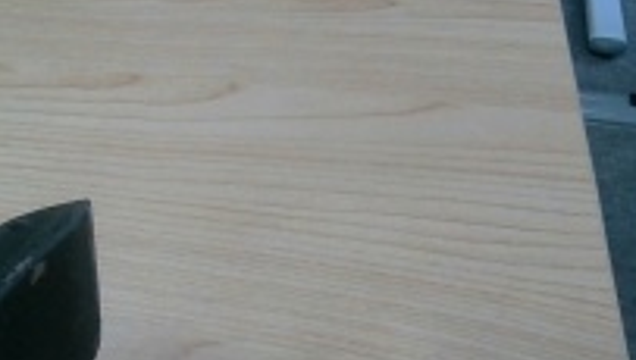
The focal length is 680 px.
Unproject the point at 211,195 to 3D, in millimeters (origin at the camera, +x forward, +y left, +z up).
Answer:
(185, 29, -4)

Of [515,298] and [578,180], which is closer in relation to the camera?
[515,298]

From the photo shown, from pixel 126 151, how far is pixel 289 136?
4.8 cm

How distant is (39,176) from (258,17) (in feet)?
0.35

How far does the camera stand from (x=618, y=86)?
1.26 m

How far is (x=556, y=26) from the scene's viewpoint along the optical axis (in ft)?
0.83

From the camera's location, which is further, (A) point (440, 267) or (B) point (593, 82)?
(B) point (593, 82)

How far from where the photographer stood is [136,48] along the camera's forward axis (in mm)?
240

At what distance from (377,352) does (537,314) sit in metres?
0.04

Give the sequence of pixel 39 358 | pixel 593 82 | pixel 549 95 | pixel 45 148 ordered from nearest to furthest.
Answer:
pixel 39 358 < pixel 45 148 < pixel 549 95 < pixel 593 82

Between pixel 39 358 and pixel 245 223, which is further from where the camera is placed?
pixel 245 223

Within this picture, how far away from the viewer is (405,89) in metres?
0.22

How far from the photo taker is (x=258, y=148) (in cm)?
20.1

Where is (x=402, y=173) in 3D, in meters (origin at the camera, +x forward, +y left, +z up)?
(0.193, -0.024, 0.002)

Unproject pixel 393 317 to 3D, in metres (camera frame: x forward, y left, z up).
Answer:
(0.156, -0.017, -0.032)

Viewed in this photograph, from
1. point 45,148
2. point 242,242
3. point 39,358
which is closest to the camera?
point 39,358

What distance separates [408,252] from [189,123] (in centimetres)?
8.1

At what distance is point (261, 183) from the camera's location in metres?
0.19

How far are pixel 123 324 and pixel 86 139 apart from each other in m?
0.07

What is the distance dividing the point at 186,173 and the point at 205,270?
36mm

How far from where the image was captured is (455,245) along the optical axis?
0.17 m

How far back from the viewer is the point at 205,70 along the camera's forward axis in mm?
231

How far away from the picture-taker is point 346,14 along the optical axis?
259 mm
